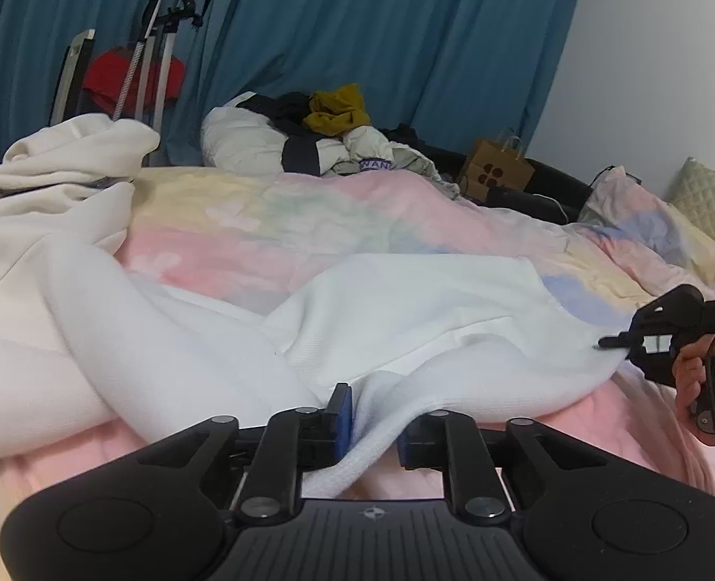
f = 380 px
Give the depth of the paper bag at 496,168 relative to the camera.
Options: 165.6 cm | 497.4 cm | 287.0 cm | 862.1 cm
165.6 cm
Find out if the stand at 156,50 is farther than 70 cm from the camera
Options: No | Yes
Yes
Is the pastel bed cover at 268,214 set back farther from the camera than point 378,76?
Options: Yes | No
No
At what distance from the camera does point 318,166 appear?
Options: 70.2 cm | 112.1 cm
112.1 cm
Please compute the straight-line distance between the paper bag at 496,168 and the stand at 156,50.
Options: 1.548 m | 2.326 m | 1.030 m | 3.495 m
1.548 m
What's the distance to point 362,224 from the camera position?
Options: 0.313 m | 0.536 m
0.536 m
